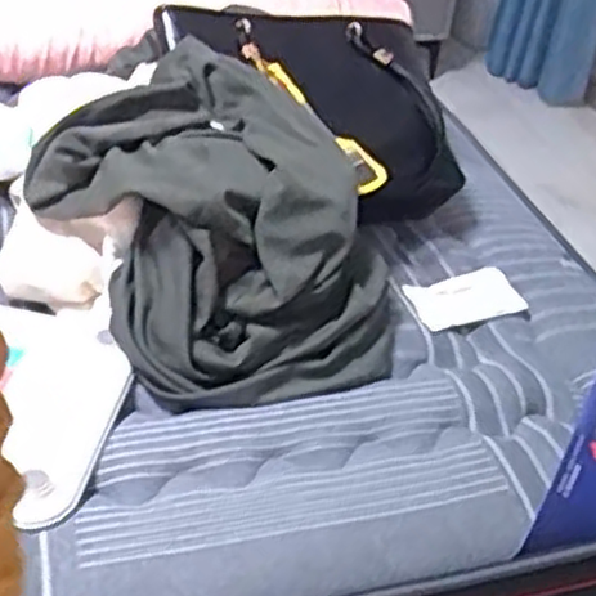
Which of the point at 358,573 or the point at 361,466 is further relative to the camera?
the point at 361,466

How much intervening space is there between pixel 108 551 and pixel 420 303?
471 mm

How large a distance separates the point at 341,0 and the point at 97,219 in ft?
2.40

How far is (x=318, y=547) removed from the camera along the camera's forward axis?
769 millimetres

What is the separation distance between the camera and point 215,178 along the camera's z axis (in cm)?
89.0

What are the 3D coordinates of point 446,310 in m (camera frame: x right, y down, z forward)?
(0.171, 0.015, 1.054)

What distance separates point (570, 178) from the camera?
2.40 meters

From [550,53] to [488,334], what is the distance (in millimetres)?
2009

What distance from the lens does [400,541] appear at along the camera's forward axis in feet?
2.57

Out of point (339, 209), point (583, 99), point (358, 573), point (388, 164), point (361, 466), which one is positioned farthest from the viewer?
point (583, 99)

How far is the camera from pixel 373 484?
0.84m

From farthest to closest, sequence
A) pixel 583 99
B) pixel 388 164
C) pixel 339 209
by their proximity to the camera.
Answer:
1. pixel 583 99
2. pixel 388 164
3. pixel 339 209

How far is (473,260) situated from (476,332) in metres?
0.14

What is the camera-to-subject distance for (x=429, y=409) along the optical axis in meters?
0.92

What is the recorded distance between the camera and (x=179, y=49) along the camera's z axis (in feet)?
3.35

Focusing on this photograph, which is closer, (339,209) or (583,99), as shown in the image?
(339,209)

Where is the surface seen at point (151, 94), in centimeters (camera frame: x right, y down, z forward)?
(-15.7, -21.7, 98.6)

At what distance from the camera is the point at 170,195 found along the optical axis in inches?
34.65

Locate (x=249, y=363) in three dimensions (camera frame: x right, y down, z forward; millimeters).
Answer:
(-48, 64, 893)

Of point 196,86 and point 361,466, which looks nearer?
point 361,466

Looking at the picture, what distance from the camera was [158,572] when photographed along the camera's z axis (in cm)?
74.3

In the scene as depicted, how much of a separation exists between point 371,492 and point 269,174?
0.33 m

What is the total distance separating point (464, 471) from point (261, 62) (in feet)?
1.73
